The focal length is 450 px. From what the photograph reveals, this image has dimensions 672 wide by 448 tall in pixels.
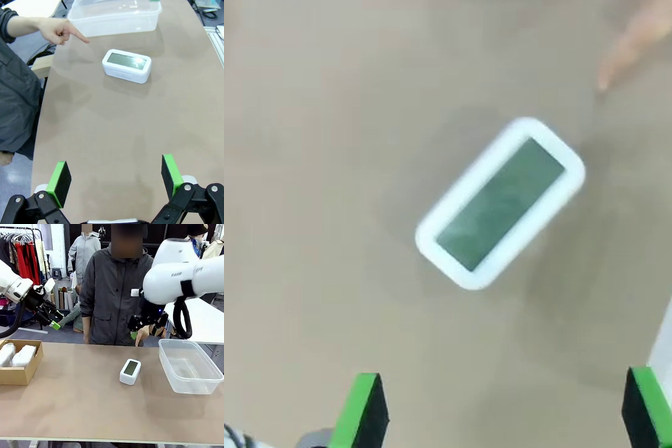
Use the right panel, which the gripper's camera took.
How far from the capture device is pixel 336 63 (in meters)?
0.391

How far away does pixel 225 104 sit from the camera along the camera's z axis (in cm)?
40.8

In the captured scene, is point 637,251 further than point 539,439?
No

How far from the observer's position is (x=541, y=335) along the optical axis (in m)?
0.386

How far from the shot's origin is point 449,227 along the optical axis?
13.44 inches

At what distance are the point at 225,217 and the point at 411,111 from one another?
21.4 centimetres

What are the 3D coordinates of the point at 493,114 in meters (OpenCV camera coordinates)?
(0.037, -0.095, 0.377)

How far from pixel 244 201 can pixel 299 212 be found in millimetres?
64

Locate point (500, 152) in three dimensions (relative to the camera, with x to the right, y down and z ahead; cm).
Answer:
(3.9, -5.5, 33.3)

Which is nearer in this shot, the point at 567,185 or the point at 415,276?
the point at 567,185

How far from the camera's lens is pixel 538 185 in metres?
0.331

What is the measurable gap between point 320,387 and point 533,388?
0.689 feet

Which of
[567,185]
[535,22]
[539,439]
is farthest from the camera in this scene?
[539,439]

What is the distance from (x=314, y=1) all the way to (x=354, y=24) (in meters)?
0.054

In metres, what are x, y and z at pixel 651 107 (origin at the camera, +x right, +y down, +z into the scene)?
(0.177, -0.106, 0.358)

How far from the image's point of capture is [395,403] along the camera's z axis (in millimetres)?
408

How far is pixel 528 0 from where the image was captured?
1.199ft

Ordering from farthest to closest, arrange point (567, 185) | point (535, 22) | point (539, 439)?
point (539, 439)
point (535, 22)
point (567, 185)

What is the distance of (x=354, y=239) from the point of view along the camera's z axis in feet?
1.311

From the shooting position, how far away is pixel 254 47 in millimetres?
400

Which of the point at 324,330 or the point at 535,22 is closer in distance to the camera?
the point at 535,22

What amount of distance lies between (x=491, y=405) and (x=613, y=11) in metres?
0.384

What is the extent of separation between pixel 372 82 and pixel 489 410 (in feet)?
1.055
